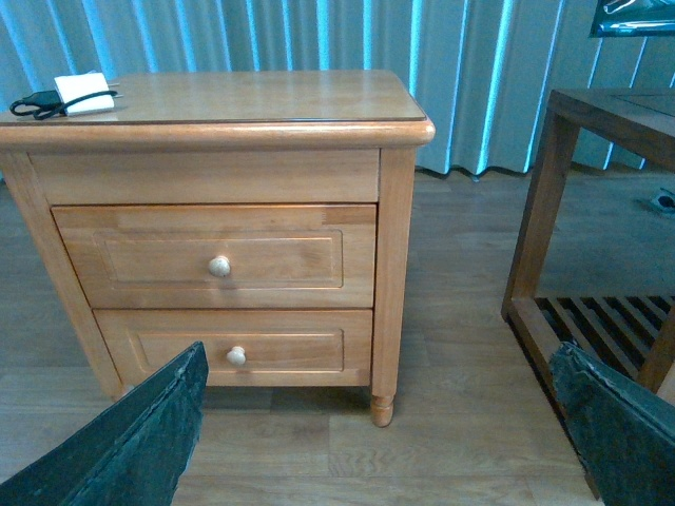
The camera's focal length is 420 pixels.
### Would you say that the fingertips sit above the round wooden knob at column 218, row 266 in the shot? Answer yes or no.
No

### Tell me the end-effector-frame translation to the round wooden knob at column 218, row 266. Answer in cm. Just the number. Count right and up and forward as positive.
(-14.8, -18.2, 34.1)

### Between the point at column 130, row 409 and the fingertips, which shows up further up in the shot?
The fingertips

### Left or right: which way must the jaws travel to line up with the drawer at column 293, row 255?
left

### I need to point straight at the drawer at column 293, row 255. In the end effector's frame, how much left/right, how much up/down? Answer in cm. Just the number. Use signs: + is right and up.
(-6.3, -17.8)

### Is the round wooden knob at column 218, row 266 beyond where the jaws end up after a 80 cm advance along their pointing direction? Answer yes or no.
No

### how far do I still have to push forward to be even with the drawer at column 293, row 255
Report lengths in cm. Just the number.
35.8

